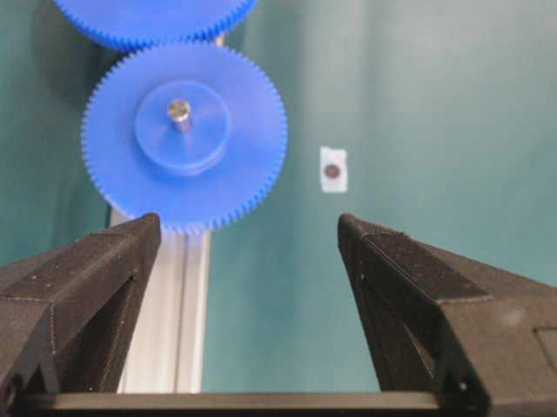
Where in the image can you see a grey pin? (180, 112)
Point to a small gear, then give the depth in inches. (184, 134), 13.2 inches
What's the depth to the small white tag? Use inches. Close to 16.0 inches.
